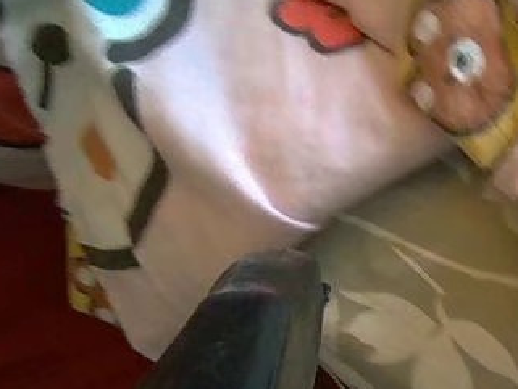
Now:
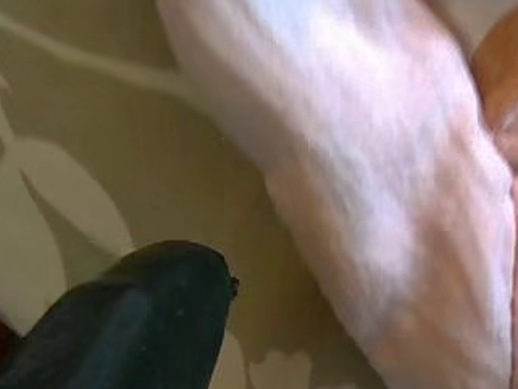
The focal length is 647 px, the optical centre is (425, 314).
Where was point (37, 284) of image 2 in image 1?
out of view
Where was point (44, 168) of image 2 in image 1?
[464, 334]
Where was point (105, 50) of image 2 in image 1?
[501, 272]
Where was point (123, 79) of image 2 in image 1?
[512, 286]
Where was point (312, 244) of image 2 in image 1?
out of view
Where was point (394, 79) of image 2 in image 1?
out of view
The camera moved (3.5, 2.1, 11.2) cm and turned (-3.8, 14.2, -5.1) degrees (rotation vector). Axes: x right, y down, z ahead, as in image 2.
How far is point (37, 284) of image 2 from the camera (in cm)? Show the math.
Same point in image 1: out of view, so can't triangulate
Depth by eye ≈ 15.1 cm
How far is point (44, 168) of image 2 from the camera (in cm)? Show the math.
Same point in image 1: (464, 334)
Lens distortion: small
Corrected for the turn = (464, 334) rotated by (3.8, -14.2, 5.1) degrees = (302, 287)
Parallax in x = 302 - 44 = 258 px
Pixels from centre = 302 - 425 = -123 px
Depth = (focal length · move right - pixels from centre · move ahead) / parallax = (647 · 3.5 - (-123) · 11.2) / 258 = (2264.5 - (-1377.6)) / 258 = 3642.1 / 258 = 14.1 cm
